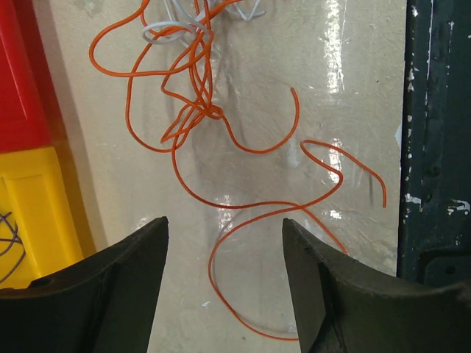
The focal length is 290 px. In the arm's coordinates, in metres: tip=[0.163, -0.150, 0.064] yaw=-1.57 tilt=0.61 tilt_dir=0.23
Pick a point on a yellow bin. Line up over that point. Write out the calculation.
Yellow bin: pixel (32, 184)
Where the gripper would land: (239, 195)
Error right in the image ≈ -0.119 m
Error up in the image ≈ 0.015 m
Image right, in the arm's axes = (cos(yaw), sin(yaw)) = (cos(-1.57), sin(-1.57)) = (0.001, -1.000)
Image up, in the arm's axes = (-sin(yaw), cos(yaw)) = (1.000, 0.001)
Move = error right · image right + error up · image up = -0.119 · (0.001, -1.000) + 0.015 · (1.000, 0.001) = (0.015, 0.119) m
Goal = tip + move = (0.163, -0.150) + (0.015, 0.119) = (0.178, -0.031) m
Distance to move = √(0.015² + 0.119²) = 0.120 m
Lined up to begin with (within 0.02 m)? 0.120 ≥ 0.02, so no
